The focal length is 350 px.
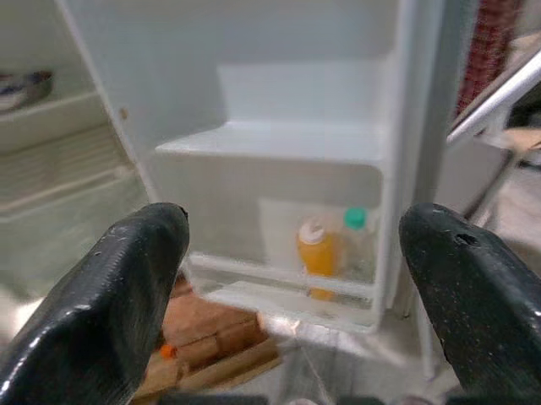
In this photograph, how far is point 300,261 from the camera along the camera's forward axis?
631 millimetres

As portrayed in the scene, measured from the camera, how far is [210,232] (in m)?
0.583

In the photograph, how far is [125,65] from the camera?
1.330ft

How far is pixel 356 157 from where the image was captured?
38.4cm

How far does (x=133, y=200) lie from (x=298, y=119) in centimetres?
47.7

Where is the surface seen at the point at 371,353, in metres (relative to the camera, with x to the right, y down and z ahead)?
(0.238, 0.372, 0.845)

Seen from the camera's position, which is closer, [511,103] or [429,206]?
[429,206]

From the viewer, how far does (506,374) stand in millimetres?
61

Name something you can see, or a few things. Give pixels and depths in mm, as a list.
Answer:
- green cap (355,218): 489 mm
- orange juice bottle (320,247): 537 mm

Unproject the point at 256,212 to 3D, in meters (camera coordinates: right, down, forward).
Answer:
(-0.030, 0.017, 0.583)

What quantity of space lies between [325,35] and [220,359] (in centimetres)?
74.1

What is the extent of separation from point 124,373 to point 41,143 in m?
0.965

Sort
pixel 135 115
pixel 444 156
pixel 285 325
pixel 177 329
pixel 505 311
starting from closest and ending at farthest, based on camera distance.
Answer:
pixel 505 311
pixel 444 156
pixel 135 115
pixel 177 329
pixel 285 325

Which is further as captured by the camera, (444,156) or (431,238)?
(444,156)

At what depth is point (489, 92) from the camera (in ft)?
1.262

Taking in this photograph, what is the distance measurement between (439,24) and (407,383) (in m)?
0.776

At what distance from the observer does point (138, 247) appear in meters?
0.070

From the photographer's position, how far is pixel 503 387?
6.2 cm
